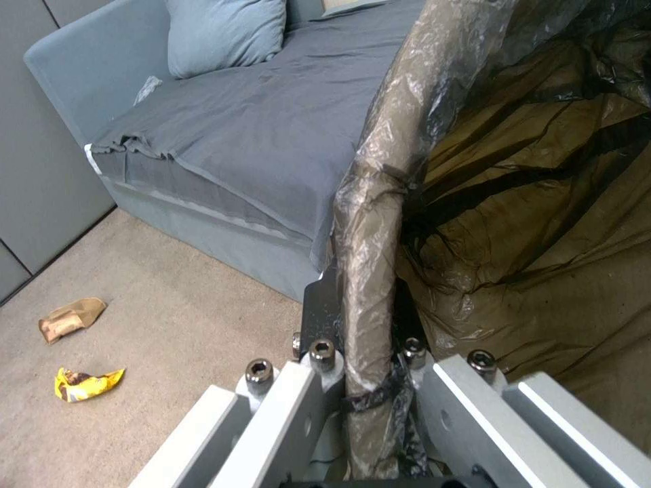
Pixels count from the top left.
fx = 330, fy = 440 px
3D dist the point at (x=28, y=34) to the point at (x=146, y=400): 115.2 cm.
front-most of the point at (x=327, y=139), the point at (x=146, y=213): The point at (x=327, y=139).
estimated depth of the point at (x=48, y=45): 110.7 cm.
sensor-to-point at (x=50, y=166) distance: 127.1 cm.
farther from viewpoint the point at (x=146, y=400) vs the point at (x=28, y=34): The point at (x=28, y=34).
